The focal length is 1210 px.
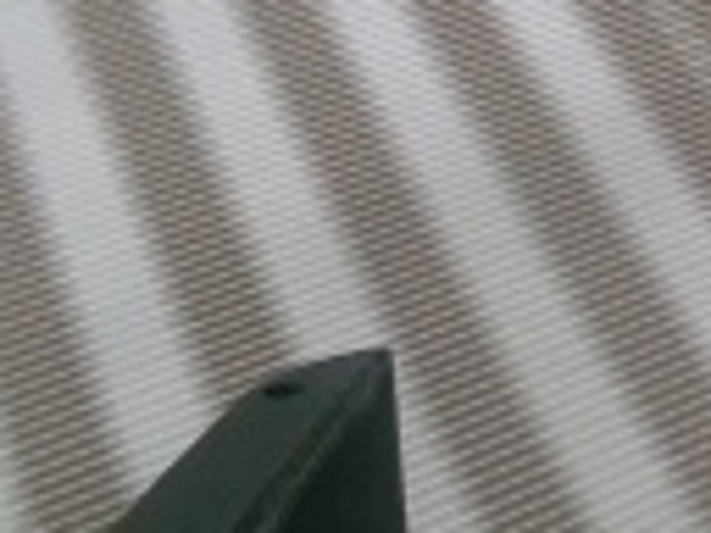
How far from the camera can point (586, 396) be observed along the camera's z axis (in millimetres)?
143

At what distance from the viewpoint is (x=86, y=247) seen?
16.7 cm

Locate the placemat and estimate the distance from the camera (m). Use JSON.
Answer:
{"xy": [619, 102], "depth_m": 0.169}

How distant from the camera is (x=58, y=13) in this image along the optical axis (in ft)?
0.628

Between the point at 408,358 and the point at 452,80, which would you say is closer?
the point at 408,358

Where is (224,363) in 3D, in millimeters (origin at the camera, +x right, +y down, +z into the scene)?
(-15, 12, 154)

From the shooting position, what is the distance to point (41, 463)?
0.493 feet

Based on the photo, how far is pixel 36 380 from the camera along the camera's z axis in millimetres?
157

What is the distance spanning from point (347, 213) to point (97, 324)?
1.31 inches

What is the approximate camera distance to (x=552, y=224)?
6.24 inches

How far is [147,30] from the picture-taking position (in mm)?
187

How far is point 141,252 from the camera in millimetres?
165

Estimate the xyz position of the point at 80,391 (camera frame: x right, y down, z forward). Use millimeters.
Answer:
(-31, 15, 155)

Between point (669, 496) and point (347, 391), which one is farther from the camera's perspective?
point (669, 496)

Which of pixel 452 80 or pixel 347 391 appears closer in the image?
pixel 347 391

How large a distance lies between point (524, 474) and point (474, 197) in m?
0.041

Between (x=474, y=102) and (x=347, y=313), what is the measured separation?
3.8 cm

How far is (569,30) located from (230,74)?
48mm
